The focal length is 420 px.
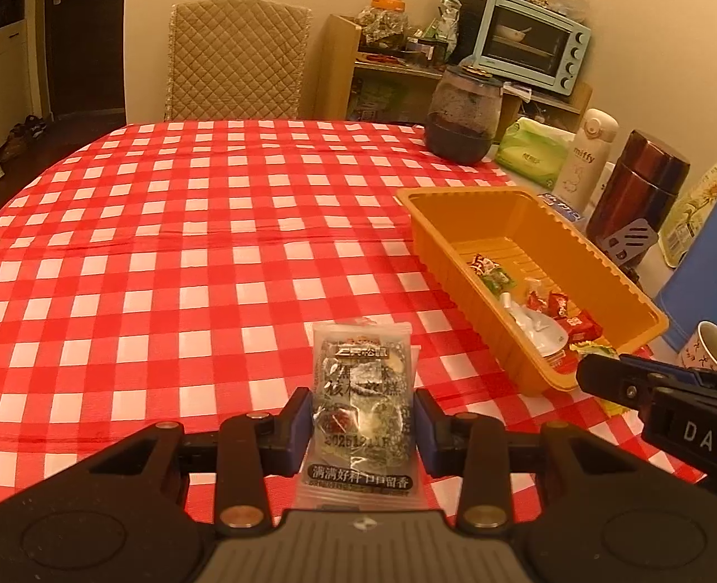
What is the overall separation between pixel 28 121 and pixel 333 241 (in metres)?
3.036

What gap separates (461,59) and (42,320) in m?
1.391

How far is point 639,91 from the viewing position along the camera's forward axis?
3.317 feet

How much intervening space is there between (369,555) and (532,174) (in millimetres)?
781

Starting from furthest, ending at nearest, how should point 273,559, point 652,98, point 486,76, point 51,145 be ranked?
point 51,145 > point 652,98 > point 486,76 > point 273,559

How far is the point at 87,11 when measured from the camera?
1932 mm

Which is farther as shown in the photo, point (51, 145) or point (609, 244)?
point (51, 145)

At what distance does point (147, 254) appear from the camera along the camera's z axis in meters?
0.391

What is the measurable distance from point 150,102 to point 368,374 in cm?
153.3

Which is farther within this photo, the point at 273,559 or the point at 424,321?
the point at 424,321

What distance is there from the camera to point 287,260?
1.386 feet

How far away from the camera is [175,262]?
39.2 cm

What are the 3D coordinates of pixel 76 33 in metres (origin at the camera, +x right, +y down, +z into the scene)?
(-2.012, -1.839, 2.012)

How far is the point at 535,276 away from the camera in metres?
0.481

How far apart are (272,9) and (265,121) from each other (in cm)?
63.3

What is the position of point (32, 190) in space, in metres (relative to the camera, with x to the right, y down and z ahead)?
(-0.473, -0.148, 0.451)

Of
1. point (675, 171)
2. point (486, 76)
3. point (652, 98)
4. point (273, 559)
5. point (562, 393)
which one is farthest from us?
point (652, 98)

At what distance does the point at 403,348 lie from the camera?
0.525ft

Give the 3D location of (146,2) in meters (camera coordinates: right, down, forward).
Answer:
(-0.726, -0.985, 1.023)

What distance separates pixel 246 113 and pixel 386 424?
49.95 inches

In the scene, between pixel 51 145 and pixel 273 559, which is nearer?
pixel 273 559

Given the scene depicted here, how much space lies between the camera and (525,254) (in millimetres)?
511

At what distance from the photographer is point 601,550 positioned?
4.5 cm
